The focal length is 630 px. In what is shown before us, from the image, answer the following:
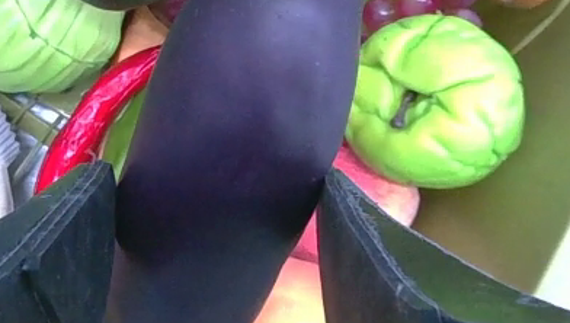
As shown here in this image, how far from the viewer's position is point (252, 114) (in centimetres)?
11.4

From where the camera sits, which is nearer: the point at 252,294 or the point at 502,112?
the point at 252,294

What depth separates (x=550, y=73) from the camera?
0.863ft

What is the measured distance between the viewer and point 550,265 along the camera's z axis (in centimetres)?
20.5

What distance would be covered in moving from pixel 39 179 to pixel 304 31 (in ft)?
0.61

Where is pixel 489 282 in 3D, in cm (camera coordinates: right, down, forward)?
(2.5, 1.5, 8.2)

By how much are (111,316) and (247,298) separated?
35 mm

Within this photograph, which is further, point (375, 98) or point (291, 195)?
point (375, 98)

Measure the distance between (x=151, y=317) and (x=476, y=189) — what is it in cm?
16.2

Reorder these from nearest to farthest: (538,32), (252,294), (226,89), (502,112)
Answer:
1. (226,89)
2. (252,294)
3. (502,112)
4. (538,32)

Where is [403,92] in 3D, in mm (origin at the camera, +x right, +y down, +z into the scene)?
(41, -25, 226)

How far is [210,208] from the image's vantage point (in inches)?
4.91

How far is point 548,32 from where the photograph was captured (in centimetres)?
27.9

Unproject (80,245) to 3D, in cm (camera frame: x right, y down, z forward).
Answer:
(-3.1, 1.2, 9.4)

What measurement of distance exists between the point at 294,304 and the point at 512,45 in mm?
158

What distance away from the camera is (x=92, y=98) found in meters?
0.26

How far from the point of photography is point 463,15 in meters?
0.28

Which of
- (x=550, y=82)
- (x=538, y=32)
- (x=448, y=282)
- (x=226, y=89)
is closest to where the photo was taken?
(x=448, y=282)

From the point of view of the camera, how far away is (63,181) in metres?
0.12

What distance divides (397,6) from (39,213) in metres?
0.21

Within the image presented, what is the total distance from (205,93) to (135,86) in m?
0.16

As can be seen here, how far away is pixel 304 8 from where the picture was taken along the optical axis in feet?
0.36

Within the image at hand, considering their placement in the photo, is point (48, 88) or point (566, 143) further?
point (48, 88)
